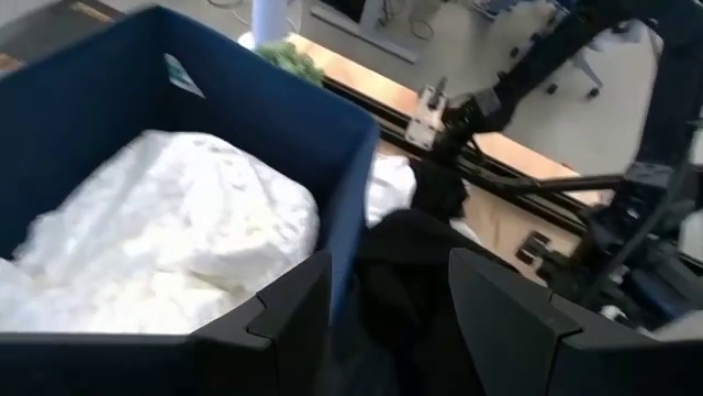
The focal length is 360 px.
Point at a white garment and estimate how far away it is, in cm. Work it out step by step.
Position in the image: (183, 226)
Opposite edges: (30, 232), (316, 232)
Size in pixels = 316 − 30 = 286 px
Real size ≈ 24.9 cm
Depth = focal length × real size ÷ size in pixels = 360 × 24.9 ÷ 286 = 31.3 cm
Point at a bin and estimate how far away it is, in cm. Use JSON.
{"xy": [108, 89], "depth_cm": 33.1}
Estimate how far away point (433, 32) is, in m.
2.554
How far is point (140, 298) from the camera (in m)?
0.294
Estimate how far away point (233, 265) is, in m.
0.312
